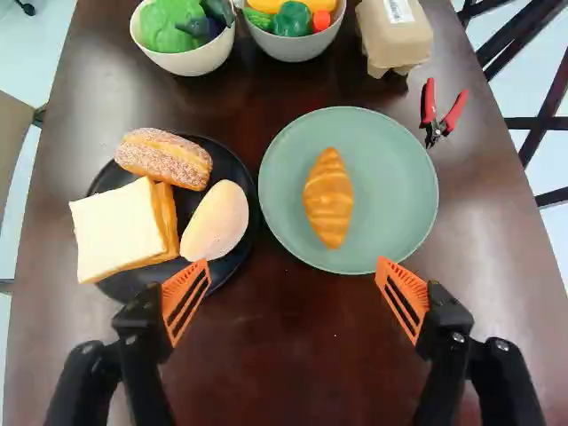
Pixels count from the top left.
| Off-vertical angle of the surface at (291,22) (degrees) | 60° |
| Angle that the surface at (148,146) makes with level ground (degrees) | 9° |
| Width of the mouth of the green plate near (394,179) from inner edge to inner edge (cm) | 24 centimeters |
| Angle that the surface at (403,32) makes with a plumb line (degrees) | 82° |
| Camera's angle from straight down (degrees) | 16° |
